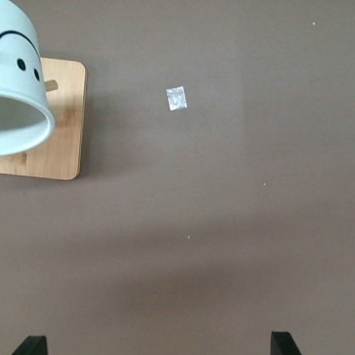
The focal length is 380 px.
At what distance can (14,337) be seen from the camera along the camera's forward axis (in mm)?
547

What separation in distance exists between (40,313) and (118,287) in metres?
0.121

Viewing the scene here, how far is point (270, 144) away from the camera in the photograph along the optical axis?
543mm

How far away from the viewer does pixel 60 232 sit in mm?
542

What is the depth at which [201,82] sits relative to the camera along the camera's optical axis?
0.537 metres

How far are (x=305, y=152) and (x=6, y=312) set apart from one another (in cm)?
49.5

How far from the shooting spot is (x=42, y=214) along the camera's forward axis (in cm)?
54.0

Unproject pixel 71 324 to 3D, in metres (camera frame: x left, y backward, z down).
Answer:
(0.156, -0.548, 0.217)

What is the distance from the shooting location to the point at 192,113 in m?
0.539

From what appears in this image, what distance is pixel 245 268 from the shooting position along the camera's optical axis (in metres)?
0.550

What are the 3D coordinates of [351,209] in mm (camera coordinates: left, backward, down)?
(-258, -550, 47)

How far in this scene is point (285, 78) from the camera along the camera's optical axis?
1.771 feet

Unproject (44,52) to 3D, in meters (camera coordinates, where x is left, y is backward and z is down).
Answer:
(0.183, -0.531, -0.171)

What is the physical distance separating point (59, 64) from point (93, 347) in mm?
408

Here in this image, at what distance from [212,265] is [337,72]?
0.331 metres

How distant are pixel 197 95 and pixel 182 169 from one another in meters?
0.106

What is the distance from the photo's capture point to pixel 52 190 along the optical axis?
21.22 inches

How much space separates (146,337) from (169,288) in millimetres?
84
